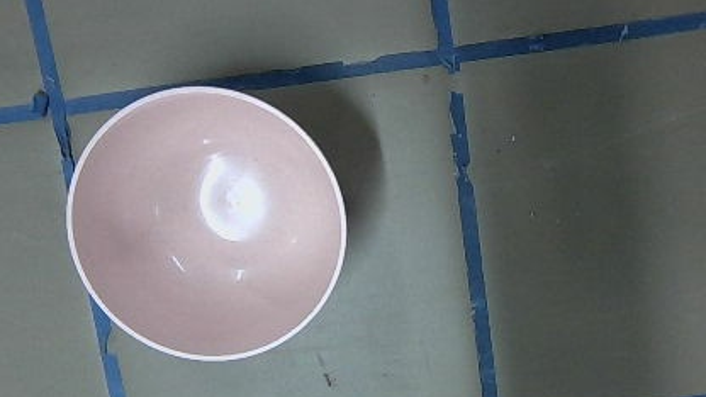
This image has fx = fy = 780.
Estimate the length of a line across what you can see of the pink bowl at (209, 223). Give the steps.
Actual size ≈ 14.8 cm
Edges: (206, 89), (206, 358)
Apparent size = 358 - 89 = 269 px
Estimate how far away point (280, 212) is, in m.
0.475
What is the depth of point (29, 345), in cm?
50.4
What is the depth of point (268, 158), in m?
0.466
